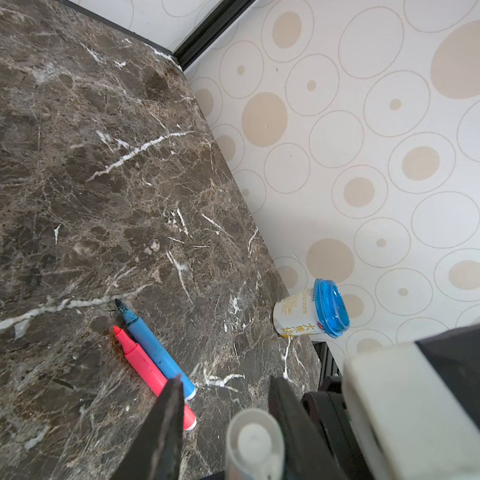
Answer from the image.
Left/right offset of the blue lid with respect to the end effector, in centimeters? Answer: Roughly 17.4 centimetres to the right.
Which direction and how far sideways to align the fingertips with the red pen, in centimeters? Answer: Just about 7.9 centimetres to the left.
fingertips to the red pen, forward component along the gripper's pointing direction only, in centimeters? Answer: 10.9 centimetres along the approach axis.
